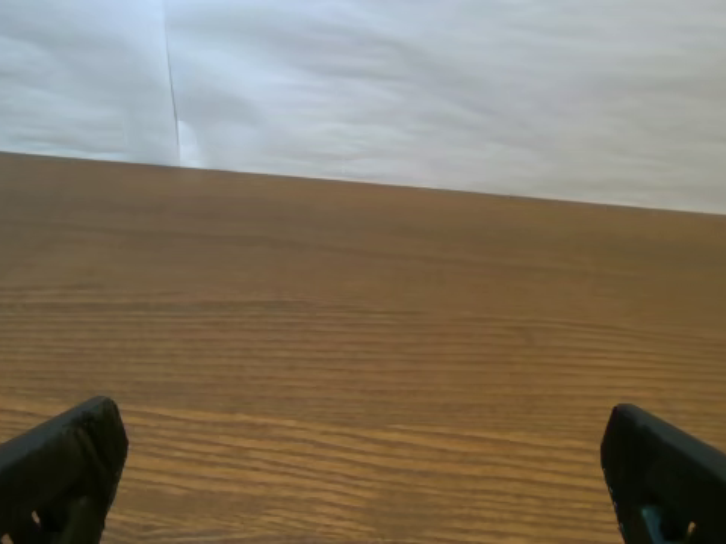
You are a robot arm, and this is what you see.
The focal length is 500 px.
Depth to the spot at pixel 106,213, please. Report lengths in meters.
approximately 0.515 m
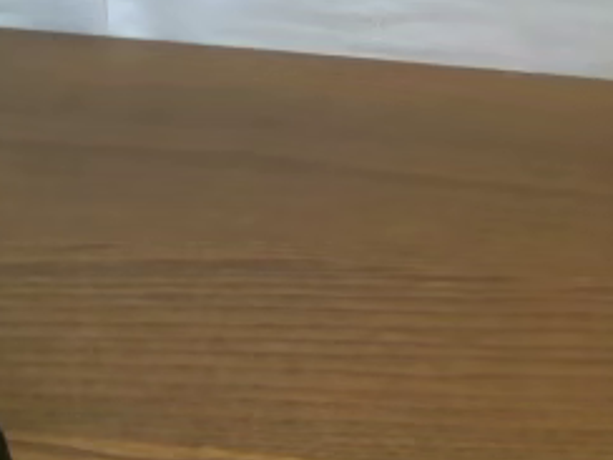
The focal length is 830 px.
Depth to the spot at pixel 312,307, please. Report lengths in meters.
approximately 0.390 m
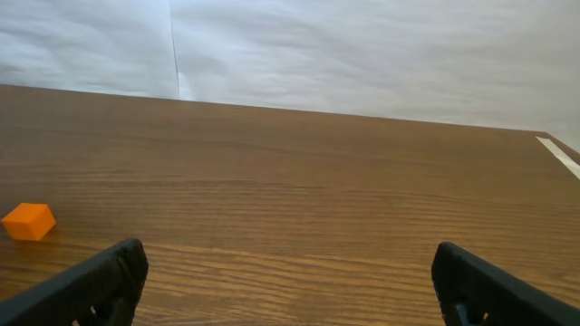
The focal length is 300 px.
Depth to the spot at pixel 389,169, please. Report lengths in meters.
approximately 0.471 m
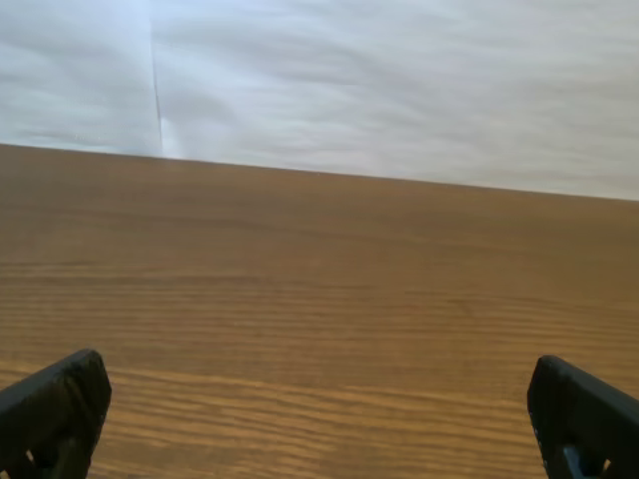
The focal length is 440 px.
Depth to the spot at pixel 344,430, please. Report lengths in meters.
approximately 0.284 m
